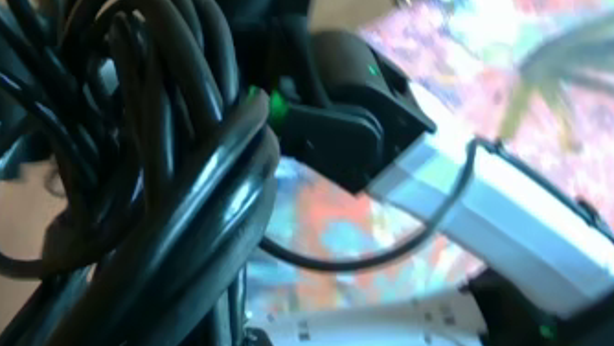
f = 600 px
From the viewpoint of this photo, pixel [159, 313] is 0.08 meters away.
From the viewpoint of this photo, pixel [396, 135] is 0.32 meters away.
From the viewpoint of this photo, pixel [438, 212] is 0.35 meters away.
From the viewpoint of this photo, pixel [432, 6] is 0.91 meters away.
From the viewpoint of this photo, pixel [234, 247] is 0.08 meters away.
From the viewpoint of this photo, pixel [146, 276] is 0.08 meters away.
